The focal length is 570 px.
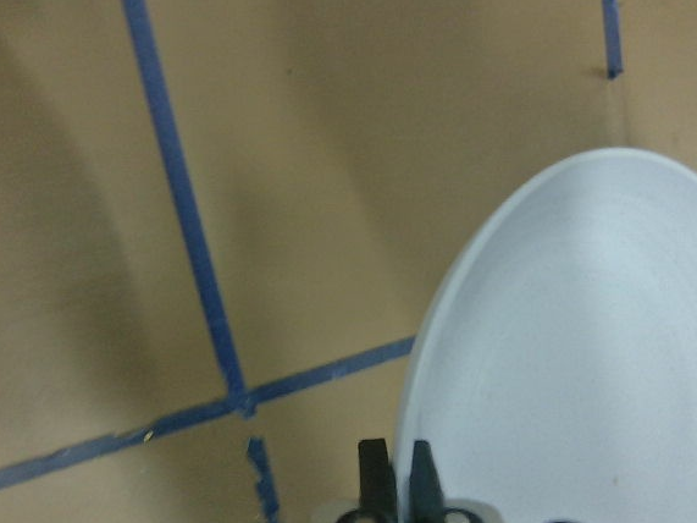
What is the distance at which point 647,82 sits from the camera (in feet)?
1.080

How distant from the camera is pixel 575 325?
0.203 m

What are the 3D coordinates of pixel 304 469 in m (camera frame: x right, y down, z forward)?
(-0.022, 0.103, 0.278)

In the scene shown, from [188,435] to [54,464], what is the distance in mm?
58

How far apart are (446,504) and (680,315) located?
0.474ft

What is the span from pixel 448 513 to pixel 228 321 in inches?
6.64

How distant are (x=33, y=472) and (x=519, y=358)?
21.1 cm

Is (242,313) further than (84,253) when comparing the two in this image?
Yes

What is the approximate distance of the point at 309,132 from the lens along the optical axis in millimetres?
270

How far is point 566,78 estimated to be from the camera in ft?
1.026

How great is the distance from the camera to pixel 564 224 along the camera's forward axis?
0.196m

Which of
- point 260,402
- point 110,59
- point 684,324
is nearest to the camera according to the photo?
point 684,324

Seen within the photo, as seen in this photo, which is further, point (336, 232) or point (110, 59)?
point (336, 232)

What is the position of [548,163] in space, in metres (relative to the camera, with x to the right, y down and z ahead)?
(0.109, -0.053, 0.308)

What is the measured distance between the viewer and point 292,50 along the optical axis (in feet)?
0.870

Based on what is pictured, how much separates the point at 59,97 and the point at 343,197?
130mm

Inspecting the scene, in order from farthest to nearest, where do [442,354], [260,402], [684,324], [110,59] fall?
[260,402], [110,59], [684,324], [442,354]

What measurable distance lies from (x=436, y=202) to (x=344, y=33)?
3.66 inches

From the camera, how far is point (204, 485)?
10.44 inches

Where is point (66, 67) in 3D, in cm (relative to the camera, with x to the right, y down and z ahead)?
(-11.8, -8.1, 23.8)

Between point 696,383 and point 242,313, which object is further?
point 242,313

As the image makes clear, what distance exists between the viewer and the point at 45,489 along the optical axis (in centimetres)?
24.6

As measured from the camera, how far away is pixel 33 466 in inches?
9.63
